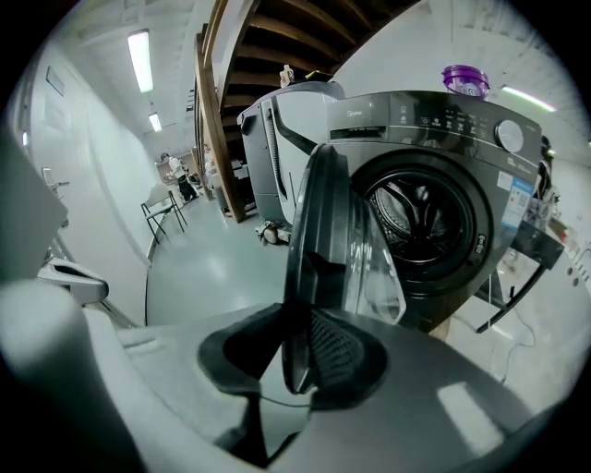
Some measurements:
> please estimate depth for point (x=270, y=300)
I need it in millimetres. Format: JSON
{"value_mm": 785}
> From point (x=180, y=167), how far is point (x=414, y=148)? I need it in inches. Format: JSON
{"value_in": 179.7}
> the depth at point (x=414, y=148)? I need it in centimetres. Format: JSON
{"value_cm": 23.0}
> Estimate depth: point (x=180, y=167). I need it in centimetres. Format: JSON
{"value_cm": 287.6}
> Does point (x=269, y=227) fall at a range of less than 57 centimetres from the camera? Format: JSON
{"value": false}
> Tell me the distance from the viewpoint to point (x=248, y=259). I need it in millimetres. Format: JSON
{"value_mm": 1110}
